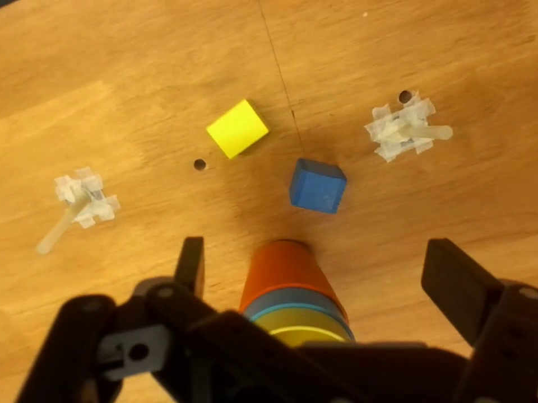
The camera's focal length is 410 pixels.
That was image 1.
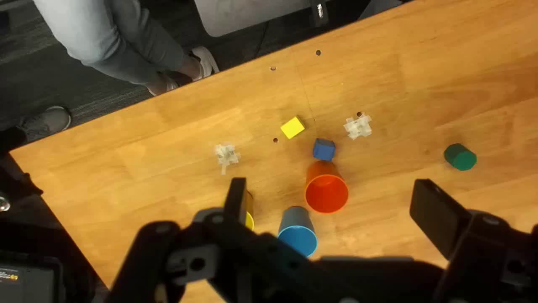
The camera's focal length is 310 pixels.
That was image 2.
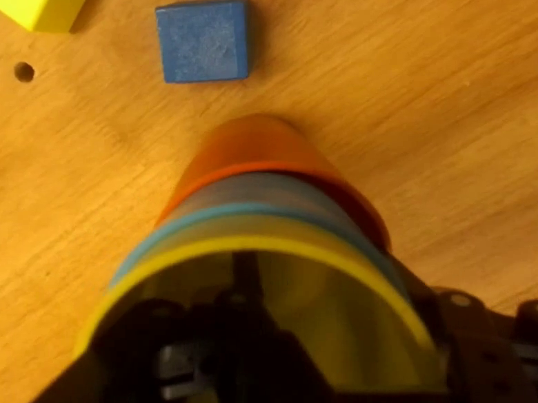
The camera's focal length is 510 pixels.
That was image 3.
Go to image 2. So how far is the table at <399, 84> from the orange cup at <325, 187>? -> Best guess: 23.2 cm.
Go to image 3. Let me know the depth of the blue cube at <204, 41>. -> I'd estimate 19.4 cm.
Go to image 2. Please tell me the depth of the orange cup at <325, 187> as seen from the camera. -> The camera is 61.2 cm from the orange cup at <325, 187>.
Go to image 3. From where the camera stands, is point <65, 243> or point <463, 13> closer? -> Point <463, 13> sits closer.
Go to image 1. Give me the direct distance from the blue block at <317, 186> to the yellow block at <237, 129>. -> I get 7.2 cm.
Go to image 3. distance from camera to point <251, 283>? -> I'd say 13.7 cm.
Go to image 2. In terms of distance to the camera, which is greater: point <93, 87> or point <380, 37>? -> That's point <93, 87>.
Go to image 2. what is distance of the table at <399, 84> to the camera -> I'd say 53.4 cm.
